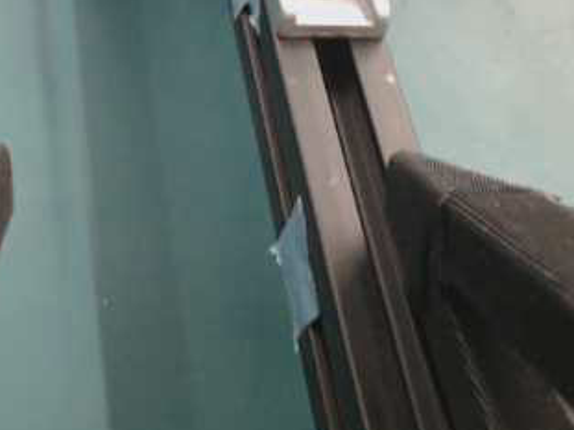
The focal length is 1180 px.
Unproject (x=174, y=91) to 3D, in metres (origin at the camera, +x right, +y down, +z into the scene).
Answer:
(-0.022, -0.024, 0.229)

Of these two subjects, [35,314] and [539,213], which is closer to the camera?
[539,213]

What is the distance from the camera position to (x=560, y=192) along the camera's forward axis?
23.6 cm

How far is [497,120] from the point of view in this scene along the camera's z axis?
0.800 feet

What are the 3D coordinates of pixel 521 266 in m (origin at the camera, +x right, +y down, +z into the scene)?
(0.022, 0.005, 0.113)

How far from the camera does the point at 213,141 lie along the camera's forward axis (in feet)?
0.733

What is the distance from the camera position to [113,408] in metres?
0.185

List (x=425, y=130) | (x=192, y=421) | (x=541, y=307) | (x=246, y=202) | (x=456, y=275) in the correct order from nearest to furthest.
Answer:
(x=541, y=307)
(x=456, y=275)
(x=192, y=421)
(x=246, y=202)
(x=425, y=130)

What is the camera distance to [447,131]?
23.9 cm

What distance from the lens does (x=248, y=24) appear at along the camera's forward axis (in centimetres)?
20.8

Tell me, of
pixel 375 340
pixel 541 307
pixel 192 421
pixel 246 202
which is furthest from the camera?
pixel 246 202

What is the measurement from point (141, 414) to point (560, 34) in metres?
0.135

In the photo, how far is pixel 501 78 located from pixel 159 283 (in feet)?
0.306

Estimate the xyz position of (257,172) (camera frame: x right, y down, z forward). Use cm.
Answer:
(-0.6, -0.8, 22.1)

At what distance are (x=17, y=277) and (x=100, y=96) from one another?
0.147 feet

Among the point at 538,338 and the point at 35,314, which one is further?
the point at 35,314

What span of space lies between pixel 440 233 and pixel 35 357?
0.079 meters

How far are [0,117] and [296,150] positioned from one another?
66 mm

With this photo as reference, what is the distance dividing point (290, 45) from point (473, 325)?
0.068 meters

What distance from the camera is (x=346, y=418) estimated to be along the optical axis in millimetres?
160

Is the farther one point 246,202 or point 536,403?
point 246,202

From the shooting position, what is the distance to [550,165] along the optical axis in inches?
9.43

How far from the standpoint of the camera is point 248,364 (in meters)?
0.196
